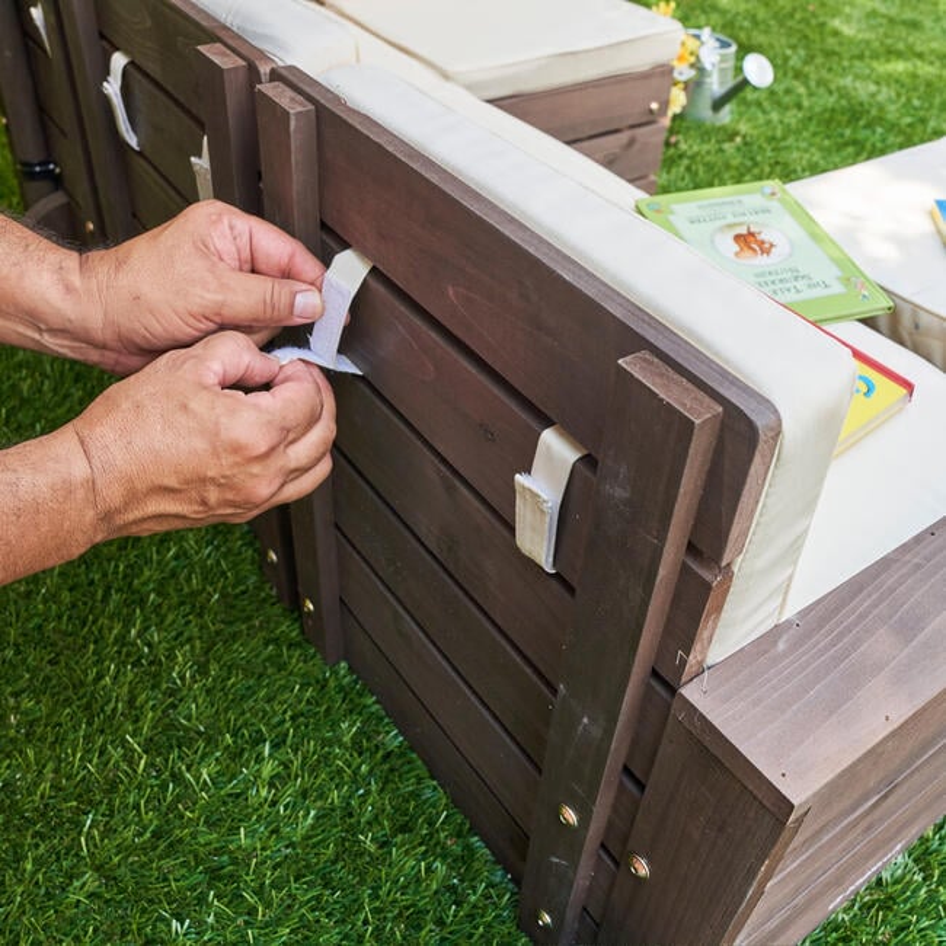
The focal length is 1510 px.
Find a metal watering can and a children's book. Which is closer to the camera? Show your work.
Metal watering can: at (721, 77), depth ≈ 208.9 cm
Children's book: at (770, 248), depth ≈ 108.4 cm
Compare the depths: 108.4 < 208.9
Closer to the camera: children's book
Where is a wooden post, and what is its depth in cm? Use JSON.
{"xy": [616, 626], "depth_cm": 74.6}
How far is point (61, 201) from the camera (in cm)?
157.0
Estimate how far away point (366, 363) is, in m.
0.931
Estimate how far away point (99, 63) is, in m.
1.219
